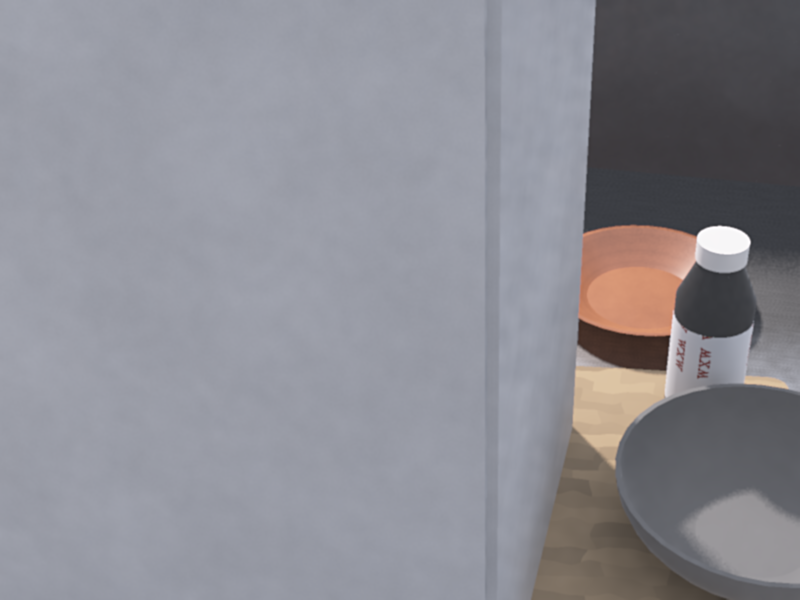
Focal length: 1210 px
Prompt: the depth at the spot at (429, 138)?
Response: 40.8 cm.

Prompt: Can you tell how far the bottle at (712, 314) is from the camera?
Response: 71.8 cm.

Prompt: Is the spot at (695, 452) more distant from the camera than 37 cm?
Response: Yes.

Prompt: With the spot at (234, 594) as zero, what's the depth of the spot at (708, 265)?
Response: 13.2 cm.

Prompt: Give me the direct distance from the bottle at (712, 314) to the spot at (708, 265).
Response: 3.0 cm.

